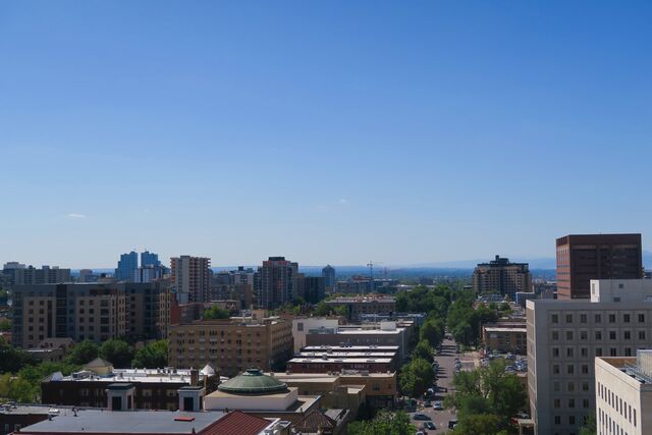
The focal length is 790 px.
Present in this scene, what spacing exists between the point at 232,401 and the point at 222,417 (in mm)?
25249

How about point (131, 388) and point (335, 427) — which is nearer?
point (131, 388)

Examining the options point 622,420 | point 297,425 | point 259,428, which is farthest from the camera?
point 297,425

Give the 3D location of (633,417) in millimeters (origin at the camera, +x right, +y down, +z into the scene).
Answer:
(19743, 12835, 50906)

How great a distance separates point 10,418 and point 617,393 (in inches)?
1840

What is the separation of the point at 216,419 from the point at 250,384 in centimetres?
2757

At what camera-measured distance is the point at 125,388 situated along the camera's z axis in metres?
49.4

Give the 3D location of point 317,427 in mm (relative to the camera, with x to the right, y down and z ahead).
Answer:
(-740, 17936, 67688)

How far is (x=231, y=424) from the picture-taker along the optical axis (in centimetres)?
4259

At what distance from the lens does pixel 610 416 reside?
193ft

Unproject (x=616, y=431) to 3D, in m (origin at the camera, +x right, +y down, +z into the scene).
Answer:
(20.74, 15.25, 56.47)

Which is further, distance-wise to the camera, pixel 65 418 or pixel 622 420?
pixel 622 420

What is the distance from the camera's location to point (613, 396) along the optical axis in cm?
5722

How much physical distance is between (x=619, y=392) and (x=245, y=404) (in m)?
30.7

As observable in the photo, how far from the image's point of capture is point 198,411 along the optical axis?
154 ft

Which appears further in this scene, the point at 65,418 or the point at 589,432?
the point at 589,432

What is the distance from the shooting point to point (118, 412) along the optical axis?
46750 millimetres

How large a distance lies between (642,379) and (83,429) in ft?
115

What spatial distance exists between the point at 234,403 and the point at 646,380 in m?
33.5

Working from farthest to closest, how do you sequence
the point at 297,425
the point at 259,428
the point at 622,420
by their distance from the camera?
the point at 297,425 > the point at 622,420 > the point at 259,428

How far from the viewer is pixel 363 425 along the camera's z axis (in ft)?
262

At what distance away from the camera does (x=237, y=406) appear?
224ft

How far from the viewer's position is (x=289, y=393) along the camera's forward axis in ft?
232
